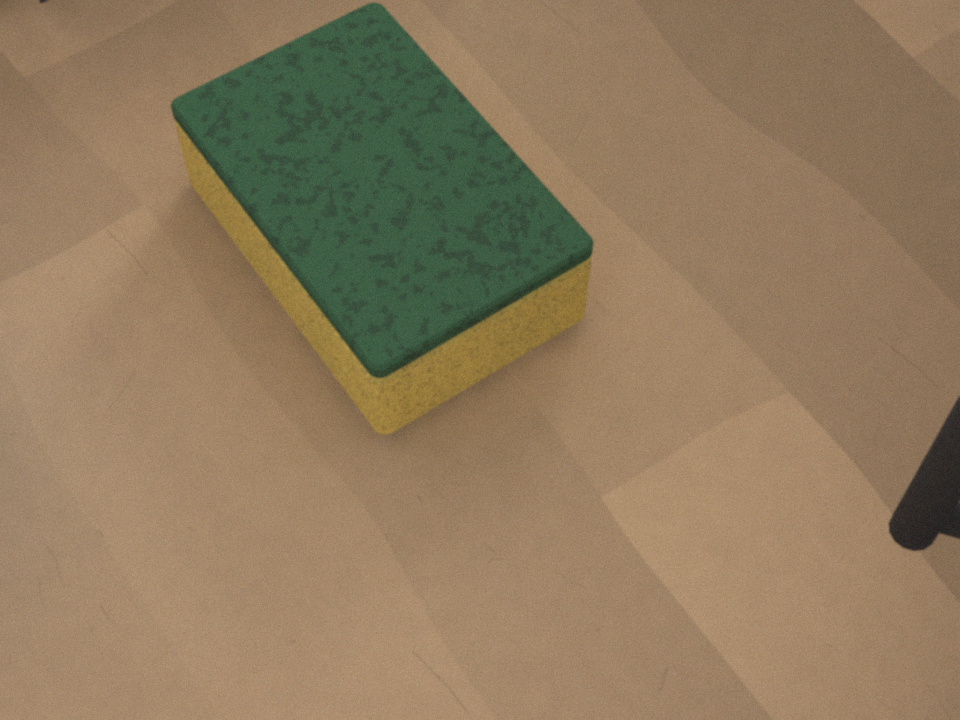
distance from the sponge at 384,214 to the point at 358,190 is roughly 1.1cm
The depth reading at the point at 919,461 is 41.6cm.
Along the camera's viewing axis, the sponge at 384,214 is 41.2cm out.
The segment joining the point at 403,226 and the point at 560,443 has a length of 7.4cm.
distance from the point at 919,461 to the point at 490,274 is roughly 13.0cm
